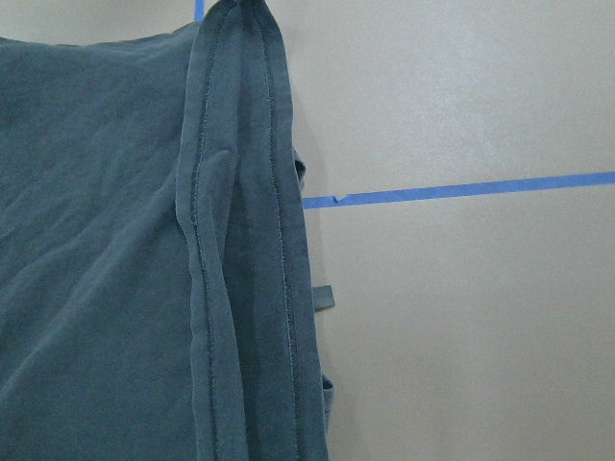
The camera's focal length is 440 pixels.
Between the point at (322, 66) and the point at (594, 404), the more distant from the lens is the point at (322, 66).
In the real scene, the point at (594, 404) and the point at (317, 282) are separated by twenty centimetres, point to point.
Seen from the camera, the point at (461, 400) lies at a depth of thirty centimetres.
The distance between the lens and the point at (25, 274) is thirty-eight centimetres.
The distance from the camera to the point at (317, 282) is thirty-five centimetres.
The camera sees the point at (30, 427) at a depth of thirty-three centimetres.
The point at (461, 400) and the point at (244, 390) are fifteen centimetres apart.
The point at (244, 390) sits thirty-two centimetres from the camera.
